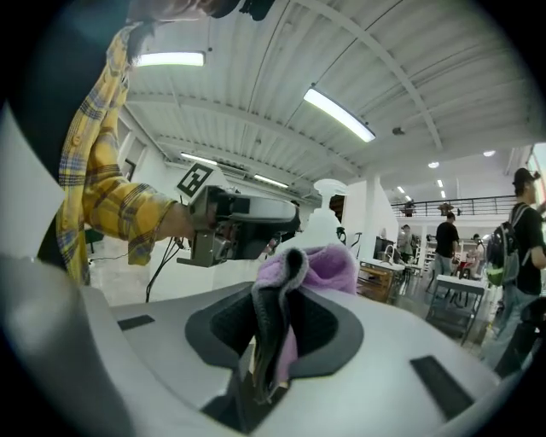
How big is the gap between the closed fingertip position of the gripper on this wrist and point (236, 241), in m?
0.104

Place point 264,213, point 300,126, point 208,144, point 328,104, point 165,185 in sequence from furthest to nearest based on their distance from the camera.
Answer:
point 165,185
point 208,144
point 300,126
point 328,104
point 264,213

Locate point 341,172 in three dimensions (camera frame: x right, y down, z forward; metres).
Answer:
(1.800, -1.278, 3.196)

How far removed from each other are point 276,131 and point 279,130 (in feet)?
0.214

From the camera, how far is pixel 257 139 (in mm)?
2627

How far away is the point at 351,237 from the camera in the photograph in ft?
10.010

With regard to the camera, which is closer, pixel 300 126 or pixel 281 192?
pixel 300 126

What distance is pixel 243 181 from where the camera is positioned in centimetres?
463.6

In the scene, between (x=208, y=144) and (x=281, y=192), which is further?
(x=281, y=192)

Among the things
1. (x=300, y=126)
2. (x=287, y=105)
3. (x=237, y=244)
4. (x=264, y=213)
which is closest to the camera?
(x=264, y=213)

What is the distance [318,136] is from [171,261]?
2998 millimetres

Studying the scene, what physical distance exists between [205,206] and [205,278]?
1488mm

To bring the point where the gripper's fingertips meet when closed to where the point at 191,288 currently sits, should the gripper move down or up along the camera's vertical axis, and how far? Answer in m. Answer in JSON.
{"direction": "down", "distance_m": 0.731}

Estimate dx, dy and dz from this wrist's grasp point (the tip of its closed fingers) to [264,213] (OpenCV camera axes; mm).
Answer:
(-6, -60, 49)

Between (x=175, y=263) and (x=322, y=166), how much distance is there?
338.3cm

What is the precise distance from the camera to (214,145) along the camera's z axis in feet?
9.994

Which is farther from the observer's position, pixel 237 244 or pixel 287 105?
pixel 287 105

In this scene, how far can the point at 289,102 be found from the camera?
1556mm

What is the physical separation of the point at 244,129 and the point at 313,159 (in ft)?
5.761

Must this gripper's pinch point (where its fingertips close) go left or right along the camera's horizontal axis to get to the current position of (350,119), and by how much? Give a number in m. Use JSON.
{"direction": "right", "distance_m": 0.967}

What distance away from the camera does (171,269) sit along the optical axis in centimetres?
112.5

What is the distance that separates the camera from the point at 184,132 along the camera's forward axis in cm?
252.4

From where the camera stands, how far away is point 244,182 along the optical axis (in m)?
4.642

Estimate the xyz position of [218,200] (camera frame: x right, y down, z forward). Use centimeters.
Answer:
(-7.6, -2.6, 16.3)

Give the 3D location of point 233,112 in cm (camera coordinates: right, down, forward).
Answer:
(-74.3, -187.2, 180.3)

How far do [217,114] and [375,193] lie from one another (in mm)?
3424

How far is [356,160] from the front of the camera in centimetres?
252.3
